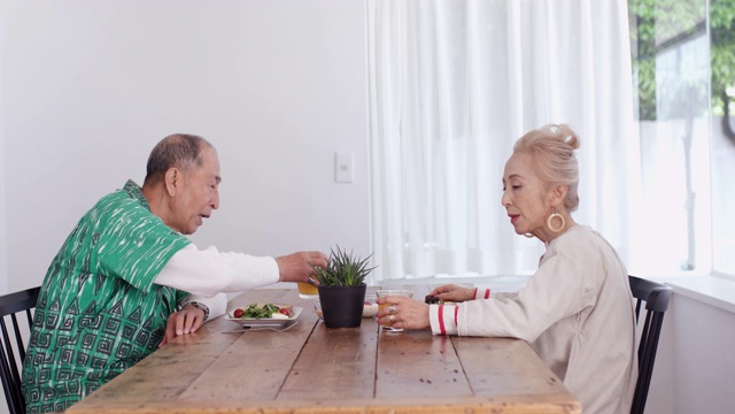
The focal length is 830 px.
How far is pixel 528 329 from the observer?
5.68ft

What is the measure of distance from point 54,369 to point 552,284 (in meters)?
1.16

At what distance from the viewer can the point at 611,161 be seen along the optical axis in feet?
11.2

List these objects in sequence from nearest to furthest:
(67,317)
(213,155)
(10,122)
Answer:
(67,317)
(213,155)
(10,122)

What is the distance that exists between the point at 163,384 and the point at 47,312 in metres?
0.73

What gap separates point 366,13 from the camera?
3.44 m

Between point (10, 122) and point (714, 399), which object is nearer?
point (714, 399)

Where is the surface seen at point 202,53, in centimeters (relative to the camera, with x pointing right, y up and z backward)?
(-68, 63, -338)

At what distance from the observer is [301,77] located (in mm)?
3381

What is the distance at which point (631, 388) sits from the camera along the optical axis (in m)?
1.90

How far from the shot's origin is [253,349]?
168cm

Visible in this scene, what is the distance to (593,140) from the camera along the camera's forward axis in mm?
3396

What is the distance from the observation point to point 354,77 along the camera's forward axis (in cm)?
338

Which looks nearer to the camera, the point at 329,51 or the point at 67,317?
the point at 67,317

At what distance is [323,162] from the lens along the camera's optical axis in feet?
11.1

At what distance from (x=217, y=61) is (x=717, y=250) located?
2.13 m

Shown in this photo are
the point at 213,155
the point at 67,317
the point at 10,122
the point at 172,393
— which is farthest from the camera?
the point at 10,122

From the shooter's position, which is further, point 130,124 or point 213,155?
point 130,124

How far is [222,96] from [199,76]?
4.8 inches

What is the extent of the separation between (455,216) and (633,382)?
159 cm

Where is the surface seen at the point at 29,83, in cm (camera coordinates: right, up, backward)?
(-138, 50, -336)

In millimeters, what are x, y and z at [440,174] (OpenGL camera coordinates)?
(304, 136, -3439)

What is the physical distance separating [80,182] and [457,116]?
157 cm
